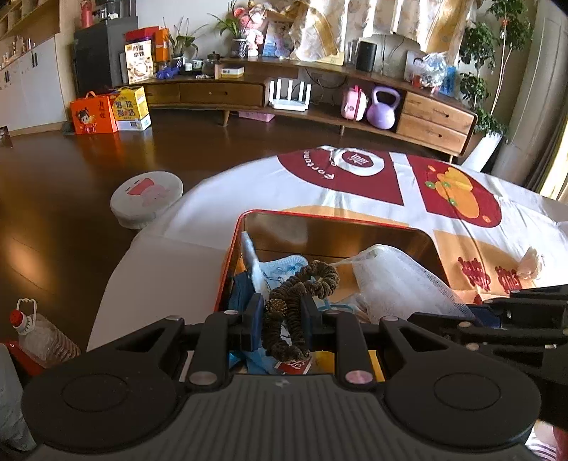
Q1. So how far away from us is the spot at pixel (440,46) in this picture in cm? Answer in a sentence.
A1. The estimated depth of the spot at pixel (440,46) from the camera is 114.1 cm.

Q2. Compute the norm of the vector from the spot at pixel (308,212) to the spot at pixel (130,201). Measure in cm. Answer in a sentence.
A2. distance from the spot at pixel (308,212) to the spot at pixel (130,201) is roughly 71.6 cm

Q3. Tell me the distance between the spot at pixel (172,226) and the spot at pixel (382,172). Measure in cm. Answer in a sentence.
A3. Measured point to point, the spot at pixel (172,226) and the spot at pixel (382,172) are 34.5 cm apart.

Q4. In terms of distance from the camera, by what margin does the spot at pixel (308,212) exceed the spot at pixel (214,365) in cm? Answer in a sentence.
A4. The difference in camera distance, the spot at pixel (308,212) minus the spot at pixel (214,365), is 27.1 cm.

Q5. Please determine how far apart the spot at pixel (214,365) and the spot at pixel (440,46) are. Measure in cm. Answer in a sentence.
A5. The direct distance between the spot at pixel (214,365) and the spot at pixel (440,46) works out to 195.2 cm.

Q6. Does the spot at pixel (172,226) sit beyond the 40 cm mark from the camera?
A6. No

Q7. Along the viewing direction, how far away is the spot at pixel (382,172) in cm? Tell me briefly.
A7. The depth of the spot at pixel (382,172) is 42.8 cm.

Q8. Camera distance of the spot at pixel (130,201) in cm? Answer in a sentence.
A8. The camera sees the spot at pixel (130,201) at a depth of 79.4 cm.

